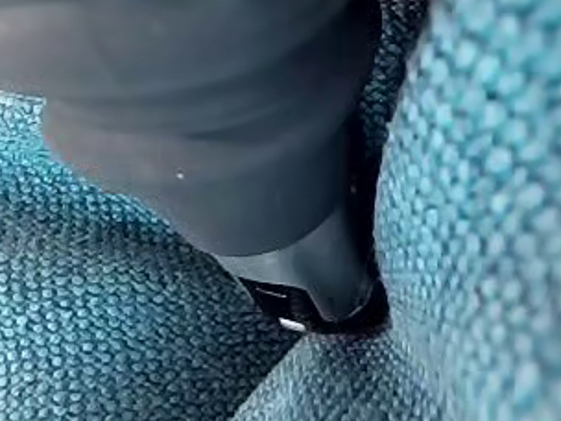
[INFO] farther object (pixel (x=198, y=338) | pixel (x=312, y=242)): Pixel (x=198, y=338).
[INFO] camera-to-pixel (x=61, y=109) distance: 7 cm.
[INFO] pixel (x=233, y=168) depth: 7 cm.
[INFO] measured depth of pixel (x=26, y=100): 11 cm.
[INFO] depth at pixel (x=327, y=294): 8 cm.
